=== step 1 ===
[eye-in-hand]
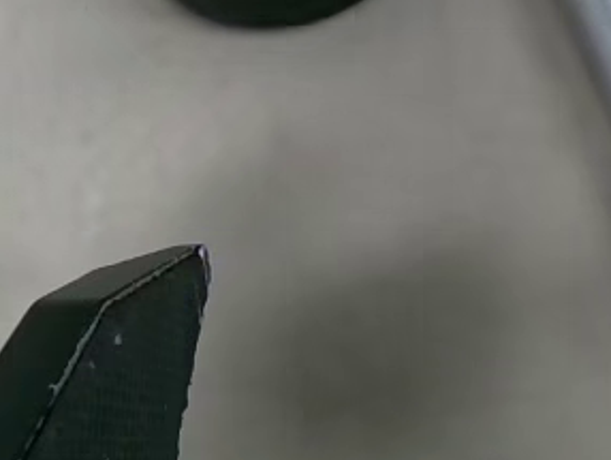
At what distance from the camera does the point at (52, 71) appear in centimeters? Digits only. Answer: 18.1
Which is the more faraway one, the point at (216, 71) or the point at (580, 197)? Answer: point at (216, 71)
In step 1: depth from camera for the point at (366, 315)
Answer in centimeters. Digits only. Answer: 14.9
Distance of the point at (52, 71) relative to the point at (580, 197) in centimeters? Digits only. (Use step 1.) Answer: 11.0
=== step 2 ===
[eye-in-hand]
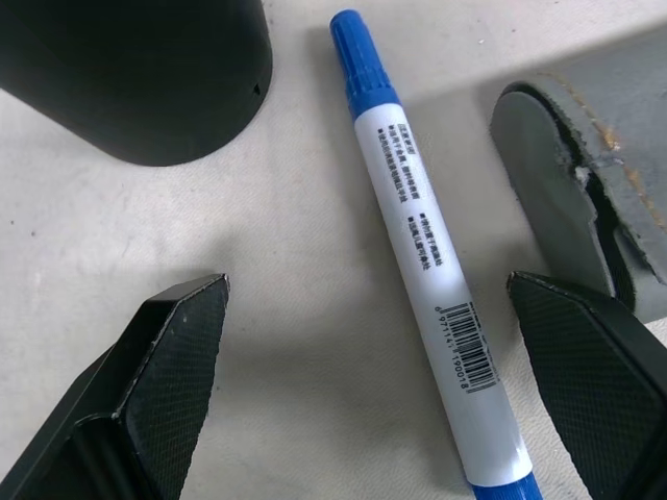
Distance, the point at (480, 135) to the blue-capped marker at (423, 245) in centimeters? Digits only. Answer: 4.2
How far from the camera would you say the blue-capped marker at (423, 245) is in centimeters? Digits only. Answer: 9.2
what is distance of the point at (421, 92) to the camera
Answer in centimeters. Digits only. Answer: 11.7
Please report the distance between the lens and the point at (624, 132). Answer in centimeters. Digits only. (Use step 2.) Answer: 8.0
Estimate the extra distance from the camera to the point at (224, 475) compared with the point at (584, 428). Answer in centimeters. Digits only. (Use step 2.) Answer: 2.4
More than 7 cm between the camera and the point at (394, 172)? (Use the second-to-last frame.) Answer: yes
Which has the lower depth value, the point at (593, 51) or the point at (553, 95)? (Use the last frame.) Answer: point at (553, 95)
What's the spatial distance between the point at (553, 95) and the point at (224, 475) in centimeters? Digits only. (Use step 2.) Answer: 11.2
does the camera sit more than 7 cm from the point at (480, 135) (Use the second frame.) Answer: yes
